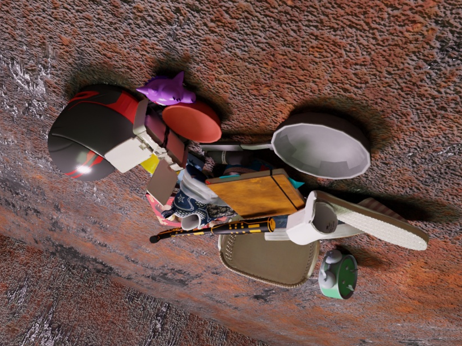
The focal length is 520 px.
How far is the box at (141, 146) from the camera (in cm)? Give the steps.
Opposite edges: (110, 150), (169, 197)
Physical size across the view ≈ 15.0 cm
Size in the image = √((169 - 110)² + (197 - 150)²) = 75 px
Depth = focal length · physical size / size in the image = 520 · 15.0 / 75 = 104.0 cm
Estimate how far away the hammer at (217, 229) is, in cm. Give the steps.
Opposite edges: (149, 238), (275, 223)
Physical size across the view ≈ 30.8 cm
Size in the image = √((275 - 149)² + (238 - 223)²) = 127 px
Depth = focal length · physical size / size in the image = 520 · 30.8 / 127 = 126.1 cm
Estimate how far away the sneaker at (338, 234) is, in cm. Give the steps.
Opposite edges: (265, 233), (362, 232)
Physical size across the view ≈ 22.7 cm
Size in the image = √((362 - 265)² + (233 - 232)²) = 97 px
Depth = focal length · physical size / size in the image = 520 · 22.7 / 97 = 121.7 cm
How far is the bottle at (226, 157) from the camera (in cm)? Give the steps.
Opposite edges: (207, 155), (252, 155)
Physical size across the view ≈ 9.6 cm
Size in the image = 252 - 207 = 45 px
Depth = focal length · physical size / size in the image = 520 · 9.6 / 45 = 110.9 cm
